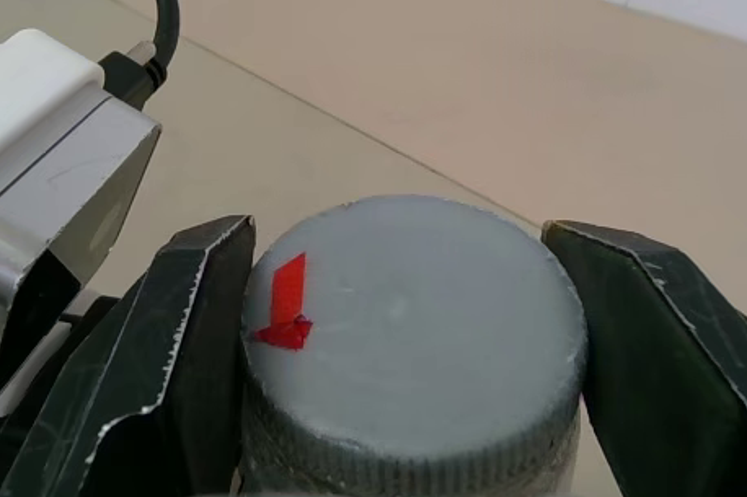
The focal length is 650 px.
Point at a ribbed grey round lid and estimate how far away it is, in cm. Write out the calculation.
Position in the image: (415, 338)
Edges: (245, 347), (584, 347)
Size in pixels = 584 - 245 = 339 px
Actual size ≈ 4.2 cm
Distance = focal length × actual size / size in pixels = 650 × 4.2 / 339 = 8.1 cm
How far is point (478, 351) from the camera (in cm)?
7.7
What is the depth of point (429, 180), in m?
0.39
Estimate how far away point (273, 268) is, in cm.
8.9
